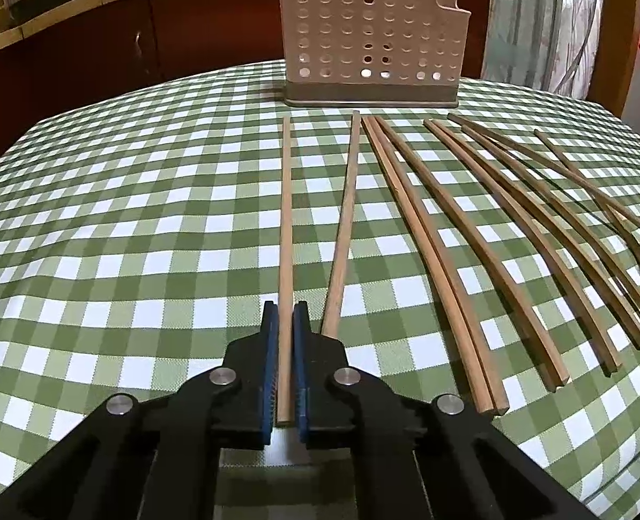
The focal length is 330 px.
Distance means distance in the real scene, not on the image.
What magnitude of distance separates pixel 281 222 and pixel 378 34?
0.656 ft

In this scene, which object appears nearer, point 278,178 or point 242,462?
point 242,462

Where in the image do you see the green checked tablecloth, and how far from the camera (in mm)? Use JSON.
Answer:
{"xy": [99, 260], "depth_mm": 147}

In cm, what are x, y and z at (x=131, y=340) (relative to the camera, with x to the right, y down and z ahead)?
(-7.8, 3.6, 12.0)

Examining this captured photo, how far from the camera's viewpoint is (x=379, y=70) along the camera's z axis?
0.855 ft

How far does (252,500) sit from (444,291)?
0.109 metres

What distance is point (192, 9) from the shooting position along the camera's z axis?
0.467 metres

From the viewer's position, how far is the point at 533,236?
0.527ft

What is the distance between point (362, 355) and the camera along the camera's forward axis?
0.401 ft

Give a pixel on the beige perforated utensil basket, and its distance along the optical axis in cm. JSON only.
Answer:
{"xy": [367, 41], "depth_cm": 23.9}

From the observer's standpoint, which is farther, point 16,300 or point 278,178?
point 278,178

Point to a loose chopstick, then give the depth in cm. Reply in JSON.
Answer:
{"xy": [343, 228], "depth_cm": 16.5}

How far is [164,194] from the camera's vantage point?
0.616 feet

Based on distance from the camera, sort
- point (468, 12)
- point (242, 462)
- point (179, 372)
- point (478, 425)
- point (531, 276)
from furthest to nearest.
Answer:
point (468, 12) → point (531, 276) → point (179, 372) → point (242, 462) → point (478, 425)

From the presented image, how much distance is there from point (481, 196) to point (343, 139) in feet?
0.360

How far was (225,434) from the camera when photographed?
0.063 metres

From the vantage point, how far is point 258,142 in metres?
0.233

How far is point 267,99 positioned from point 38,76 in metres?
0.686

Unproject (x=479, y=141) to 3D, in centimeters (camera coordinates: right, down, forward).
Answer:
(13.6, -9.5, 24.1)

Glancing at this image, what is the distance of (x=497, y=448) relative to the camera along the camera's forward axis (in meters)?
0.053
